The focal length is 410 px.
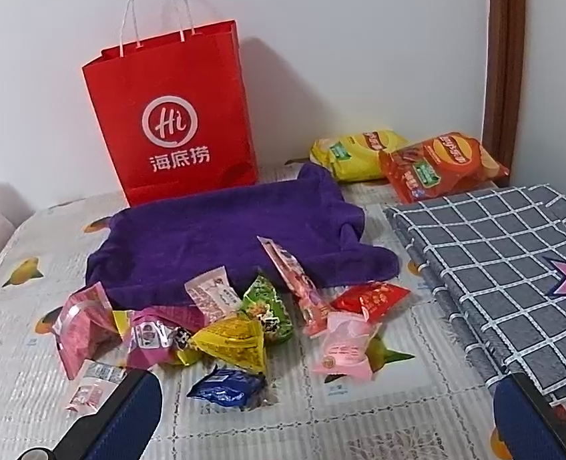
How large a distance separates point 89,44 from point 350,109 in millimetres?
492

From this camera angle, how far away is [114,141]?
1.954 feet

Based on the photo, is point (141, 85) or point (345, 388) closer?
point (345, 388)

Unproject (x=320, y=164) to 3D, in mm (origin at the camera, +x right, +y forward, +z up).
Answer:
(56, 628, 101)

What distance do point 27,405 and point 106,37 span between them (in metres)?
0.576

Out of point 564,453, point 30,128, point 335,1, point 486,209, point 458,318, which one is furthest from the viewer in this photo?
point 30,128

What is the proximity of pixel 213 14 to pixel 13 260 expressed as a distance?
0.542 m

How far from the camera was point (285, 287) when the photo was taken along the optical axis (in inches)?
17.83

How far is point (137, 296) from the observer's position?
452mm

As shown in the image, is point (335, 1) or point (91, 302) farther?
point (335, 1)

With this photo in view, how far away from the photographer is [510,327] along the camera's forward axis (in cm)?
32.7

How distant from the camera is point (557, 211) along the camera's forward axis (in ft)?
1.572

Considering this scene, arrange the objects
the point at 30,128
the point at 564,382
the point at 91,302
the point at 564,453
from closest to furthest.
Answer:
the point at 564,453
the point at 564,382
the point at 91,302
the point at 30,128

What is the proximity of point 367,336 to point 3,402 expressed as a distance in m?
0.420

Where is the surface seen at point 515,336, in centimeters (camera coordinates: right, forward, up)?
(20.7, 31.7, -9.4)

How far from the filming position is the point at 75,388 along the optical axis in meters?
0.372

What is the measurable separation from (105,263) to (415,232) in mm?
397

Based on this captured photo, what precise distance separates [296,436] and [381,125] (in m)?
0.606

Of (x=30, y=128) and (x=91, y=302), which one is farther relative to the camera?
(x=30, y=128)

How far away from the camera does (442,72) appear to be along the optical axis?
0.697m

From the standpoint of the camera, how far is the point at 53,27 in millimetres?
583

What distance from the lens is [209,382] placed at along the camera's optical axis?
1.135 feet

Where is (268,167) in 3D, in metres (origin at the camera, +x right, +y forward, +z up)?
(-0.028, 0.760, 0.117)
